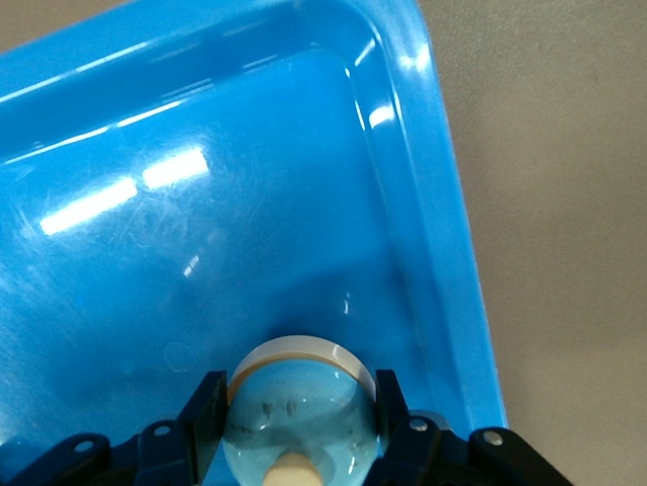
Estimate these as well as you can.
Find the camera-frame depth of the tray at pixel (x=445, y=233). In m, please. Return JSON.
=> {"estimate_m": 0.128}
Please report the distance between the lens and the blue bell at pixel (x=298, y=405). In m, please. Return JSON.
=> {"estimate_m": 0.133}
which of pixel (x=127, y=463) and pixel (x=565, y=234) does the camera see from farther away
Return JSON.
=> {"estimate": "pixel (x=565, y=234)"}
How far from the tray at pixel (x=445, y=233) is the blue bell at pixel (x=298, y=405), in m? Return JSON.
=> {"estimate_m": 0.076}
